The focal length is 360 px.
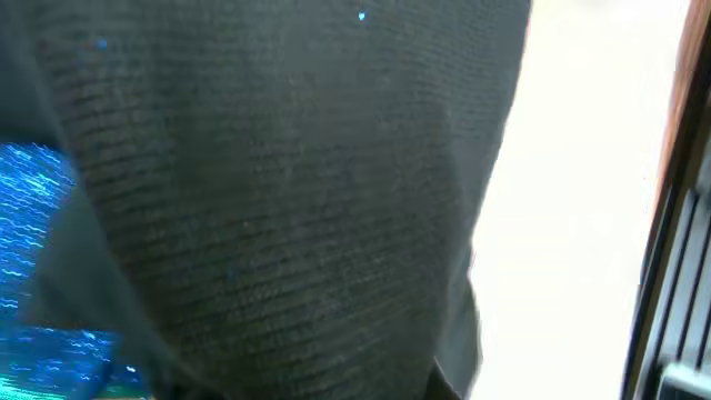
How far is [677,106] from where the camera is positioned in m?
0.292

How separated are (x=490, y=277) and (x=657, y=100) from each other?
0.207 meters

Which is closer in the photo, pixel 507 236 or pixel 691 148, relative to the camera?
pixel 507 236

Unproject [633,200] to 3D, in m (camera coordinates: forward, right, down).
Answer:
(0.287, 0.222, -0.001)

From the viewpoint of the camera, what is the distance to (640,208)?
288 millimetres

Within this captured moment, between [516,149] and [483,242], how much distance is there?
7.3 centimetres

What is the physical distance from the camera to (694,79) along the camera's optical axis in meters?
0.285

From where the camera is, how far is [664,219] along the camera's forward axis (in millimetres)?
291

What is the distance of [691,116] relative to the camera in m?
0.286

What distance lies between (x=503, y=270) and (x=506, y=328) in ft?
0.136

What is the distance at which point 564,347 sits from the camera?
0.269 m

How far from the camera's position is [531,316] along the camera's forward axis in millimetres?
264

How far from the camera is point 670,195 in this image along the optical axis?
0.952 ft

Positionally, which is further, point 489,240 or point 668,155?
point 668,155

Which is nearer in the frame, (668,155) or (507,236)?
(507,236)

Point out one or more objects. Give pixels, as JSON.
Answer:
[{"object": "black cloth", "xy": [288, 190]}]

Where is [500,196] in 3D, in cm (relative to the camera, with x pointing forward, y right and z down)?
(26.1, 10.4, -0.4)

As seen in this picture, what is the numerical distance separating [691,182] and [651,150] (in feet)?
0.129
